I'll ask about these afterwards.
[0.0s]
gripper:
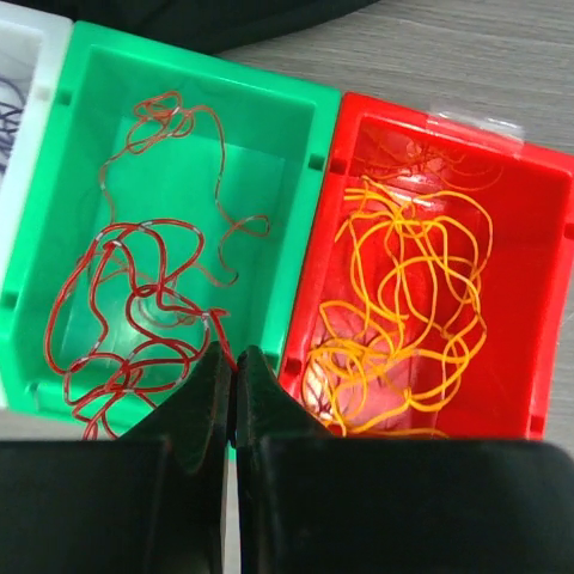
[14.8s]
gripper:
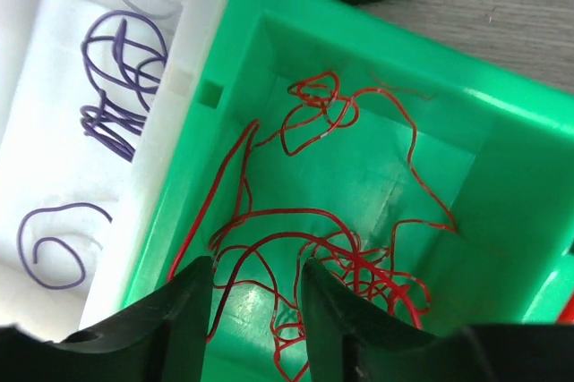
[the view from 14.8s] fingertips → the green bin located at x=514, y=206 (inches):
3.8
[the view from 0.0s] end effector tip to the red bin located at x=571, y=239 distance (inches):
7.0
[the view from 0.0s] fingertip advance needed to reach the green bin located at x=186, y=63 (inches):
5.4
